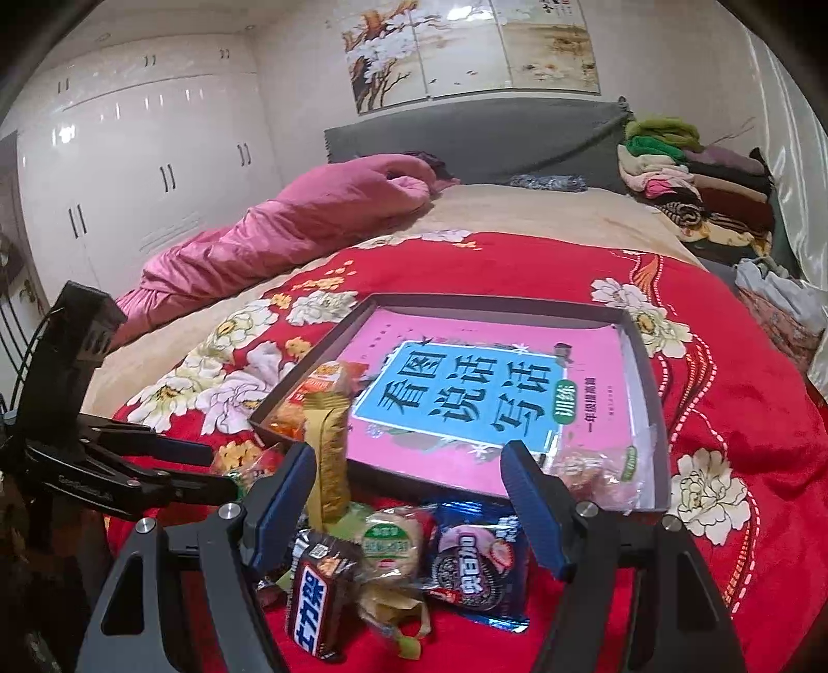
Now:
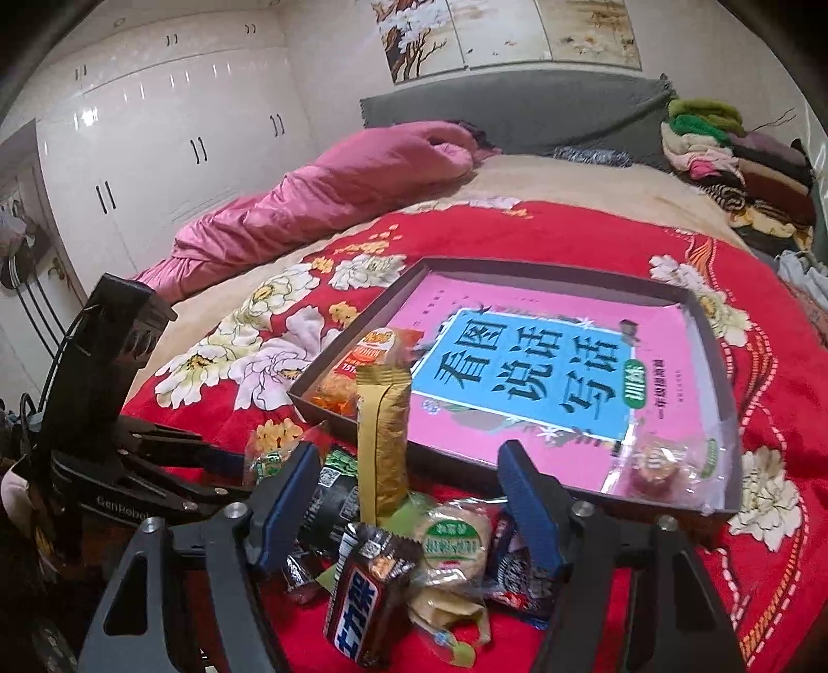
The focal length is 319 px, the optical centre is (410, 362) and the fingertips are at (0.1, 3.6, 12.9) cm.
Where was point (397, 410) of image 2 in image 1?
[337, 430]
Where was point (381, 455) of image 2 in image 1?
[325, 468]
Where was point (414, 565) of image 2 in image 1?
[356, 563]
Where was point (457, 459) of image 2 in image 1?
[394, 474]
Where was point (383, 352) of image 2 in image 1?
[331, 383]
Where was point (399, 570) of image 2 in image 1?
[343, 568]
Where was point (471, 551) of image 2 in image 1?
[404, 550]
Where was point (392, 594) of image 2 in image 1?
[339, 590]
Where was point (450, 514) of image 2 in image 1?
[384, 519]
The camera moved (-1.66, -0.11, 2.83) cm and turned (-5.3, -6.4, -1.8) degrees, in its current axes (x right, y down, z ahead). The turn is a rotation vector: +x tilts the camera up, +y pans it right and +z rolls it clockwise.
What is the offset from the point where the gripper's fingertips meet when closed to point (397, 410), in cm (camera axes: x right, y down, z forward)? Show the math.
In image 1: (337, 430)
Lens distortion: too large to triangulate
Estimated depth ≈ 14.5 cm
Right of the camera = (x - centre x) * depth / focal length = (397 - 410) * 14.5 / 319 = -0.6 cm
Down from the camera = (y - centre y) * depth / focal length = (410 - 362) * 14.5 / 319 = 2.2 cm
Offset = (right, down, depth) - fingertips = (-0.6, 2.2, 14.5) - (0.1, 3.6, 12.9) = (-0.7, -1.4, 1.6) cm
Between the fingers? no
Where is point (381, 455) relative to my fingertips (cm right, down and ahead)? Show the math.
In image 1: (325, 468)
Lens distortion: too large to triangulate
Estimated depth ≈ 14.3 cm
Right of the camera = (x - centre x) * depth / focal length = (381 - 410) * 14.3 / 319 = -1.3 cm
Down from the camera = (y - centre y) * depth / focal length = (455 - 362) * 14.3 / 319 = 4.2 cm
Offset = (right, down, depth) - fingertips = (-1.3, 4.2, 14.3) - (0.1, 3.6, 12.9) = (-1.4, 0.6, 1.4) cm
Between the fingers? maybe
